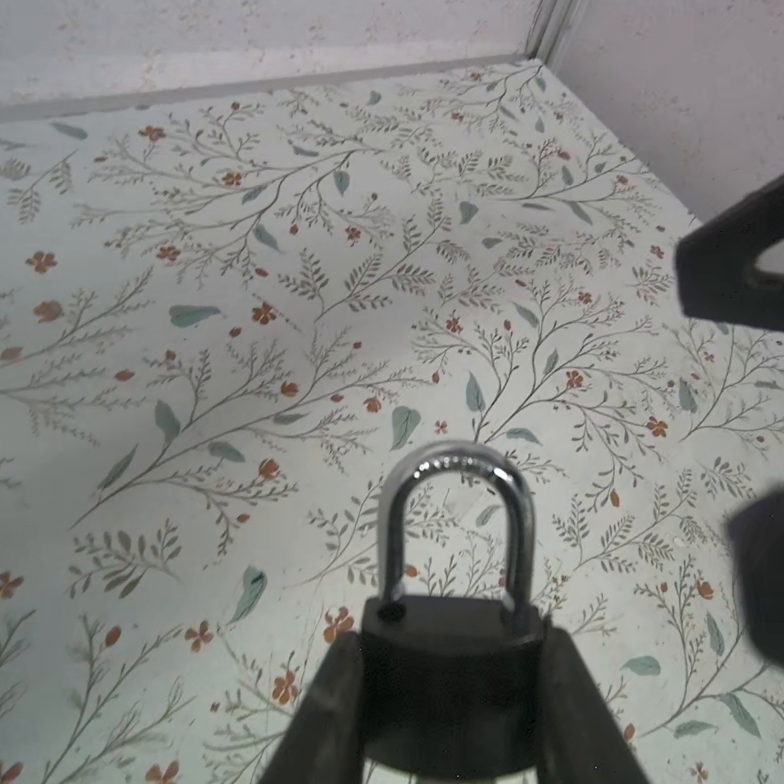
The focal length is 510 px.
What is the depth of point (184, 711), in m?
0.241
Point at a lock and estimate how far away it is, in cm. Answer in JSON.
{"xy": [451, 652], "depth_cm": 8.5}
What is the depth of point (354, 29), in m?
0.560
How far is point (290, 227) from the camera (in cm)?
41.3
